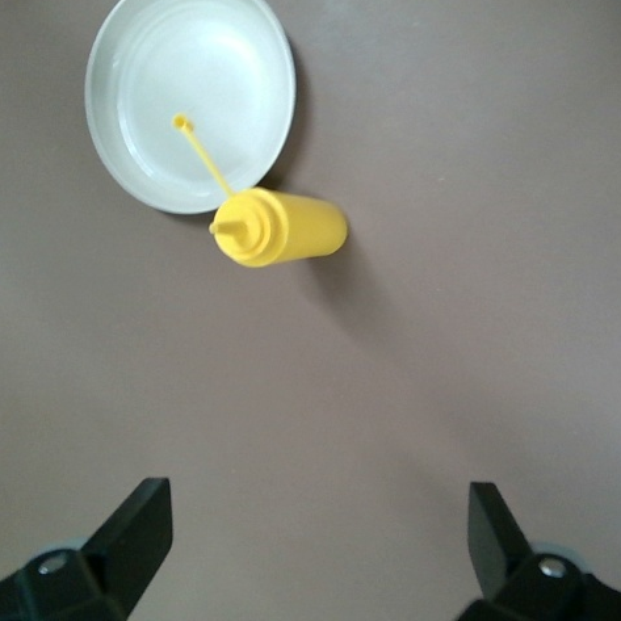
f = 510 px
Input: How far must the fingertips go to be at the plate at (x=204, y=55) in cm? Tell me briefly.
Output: The gap is 41.3 cm.
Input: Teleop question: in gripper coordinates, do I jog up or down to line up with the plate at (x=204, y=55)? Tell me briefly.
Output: You'd move up.
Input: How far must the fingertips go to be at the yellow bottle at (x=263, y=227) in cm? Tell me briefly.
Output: The gap is 18.1 cm.
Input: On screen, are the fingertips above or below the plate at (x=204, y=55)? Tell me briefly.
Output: In the picture, the fingertips are below the plate at (x=204, y=55).
